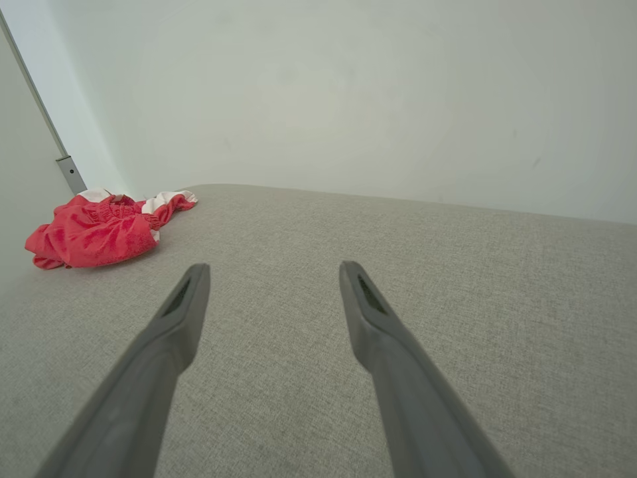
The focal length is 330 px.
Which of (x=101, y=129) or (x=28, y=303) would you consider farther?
(x=101, y=129)

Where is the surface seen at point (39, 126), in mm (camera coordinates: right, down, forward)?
(-828, -339, 898)

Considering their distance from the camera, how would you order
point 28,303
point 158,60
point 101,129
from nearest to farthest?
point 28,303 < point 158,60 < point 101,129

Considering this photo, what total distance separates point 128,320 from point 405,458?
25.4 centimetres

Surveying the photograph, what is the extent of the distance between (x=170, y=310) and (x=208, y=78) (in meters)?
0.72

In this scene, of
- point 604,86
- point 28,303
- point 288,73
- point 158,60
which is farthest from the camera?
point 158,60

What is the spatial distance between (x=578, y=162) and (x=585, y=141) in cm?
2.8

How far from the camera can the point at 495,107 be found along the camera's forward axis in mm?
471

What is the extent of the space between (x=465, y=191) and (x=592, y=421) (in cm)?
43.5

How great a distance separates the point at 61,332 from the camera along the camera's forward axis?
0.835 feet

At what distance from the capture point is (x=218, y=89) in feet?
2.25

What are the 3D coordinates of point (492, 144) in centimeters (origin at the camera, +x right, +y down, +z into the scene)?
(24.4, -13.3, 49.2)

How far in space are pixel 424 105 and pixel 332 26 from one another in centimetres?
18.9

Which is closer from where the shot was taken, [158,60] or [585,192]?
[585,192]

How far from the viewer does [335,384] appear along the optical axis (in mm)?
176

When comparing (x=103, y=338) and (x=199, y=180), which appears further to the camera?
(x=199, y=180)

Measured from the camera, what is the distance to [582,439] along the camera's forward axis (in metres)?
0.14

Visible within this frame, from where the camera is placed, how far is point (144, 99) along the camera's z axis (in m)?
0.82

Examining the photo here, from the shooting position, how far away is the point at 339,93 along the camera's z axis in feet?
1.86

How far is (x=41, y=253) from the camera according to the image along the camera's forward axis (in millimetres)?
340

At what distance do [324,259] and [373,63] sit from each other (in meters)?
0.38

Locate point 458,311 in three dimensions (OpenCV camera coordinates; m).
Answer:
(0.088, 0.046, 0.211)

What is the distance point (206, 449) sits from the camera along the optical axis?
15.6 centimetres
